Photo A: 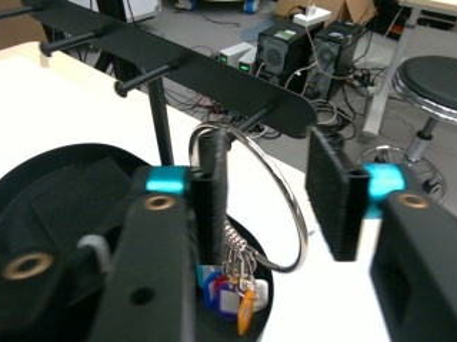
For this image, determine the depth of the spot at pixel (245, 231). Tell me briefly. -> About 11.0 in from the camera.
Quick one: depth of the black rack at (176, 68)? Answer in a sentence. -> Its depth is about 7.2 in.
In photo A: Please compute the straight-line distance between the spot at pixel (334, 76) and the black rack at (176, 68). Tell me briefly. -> Around 60.2 in.
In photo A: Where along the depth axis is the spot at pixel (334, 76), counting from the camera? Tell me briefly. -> Close to 60.6 in.
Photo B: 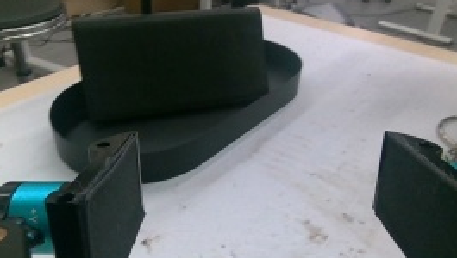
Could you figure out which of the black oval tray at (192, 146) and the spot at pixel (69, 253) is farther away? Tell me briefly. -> Looks like the black oval tray at (192, 146).
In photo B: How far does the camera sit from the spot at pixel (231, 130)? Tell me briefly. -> Looks like 13.3 in.
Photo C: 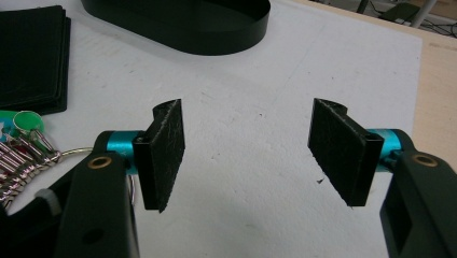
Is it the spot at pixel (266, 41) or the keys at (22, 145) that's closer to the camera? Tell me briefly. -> Closer: the keys at (22, 145)
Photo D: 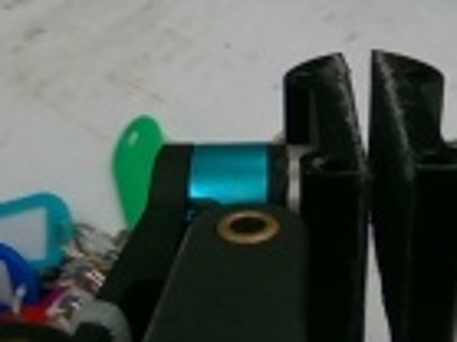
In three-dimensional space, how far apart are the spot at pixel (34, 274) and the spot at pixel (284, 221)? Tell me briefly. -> 5.2 in
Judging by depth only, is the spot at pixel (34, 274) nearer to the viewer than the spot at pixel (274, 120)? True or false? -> true
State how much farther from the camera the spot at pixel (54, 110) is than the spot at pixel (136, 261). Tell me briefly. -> Around 7.1 in, I think.
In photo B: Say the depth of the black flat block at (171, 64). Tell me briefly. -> Looks like 14.3 in.
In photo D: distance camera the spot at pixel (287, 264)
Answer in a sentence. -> I'd estimate 2.6 in.
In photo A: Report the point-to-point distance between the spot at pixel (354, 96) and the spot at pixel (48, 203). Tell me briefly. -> Just about 67.5 in.
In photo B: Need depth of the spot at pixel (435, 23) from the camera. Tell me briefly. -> Close to 101.3 in.
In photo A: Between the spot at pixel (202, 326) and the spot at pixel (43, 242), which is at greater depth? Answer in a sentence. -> It would be the spot at pixel (43, 242).
